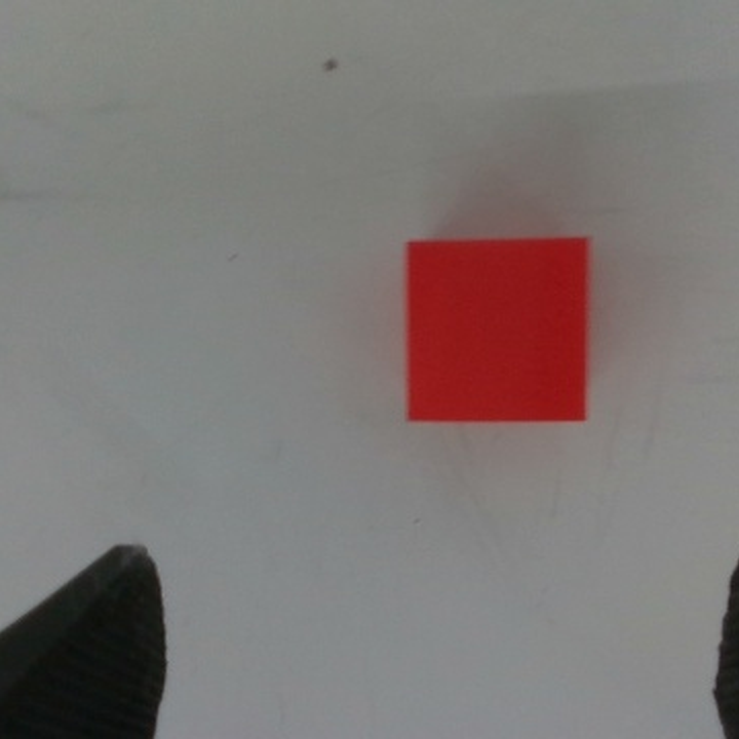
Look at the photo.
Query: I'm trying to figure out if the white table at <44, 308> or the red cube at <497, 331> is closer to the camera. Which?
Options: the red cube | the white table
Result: the red cube
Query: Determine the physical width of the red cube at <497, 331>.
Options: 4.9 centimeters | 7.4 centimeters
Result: 4.9 centimeters
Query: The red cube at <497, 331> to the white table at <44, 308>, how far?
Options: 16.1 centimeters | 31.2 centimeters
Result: 16.1 centimeters
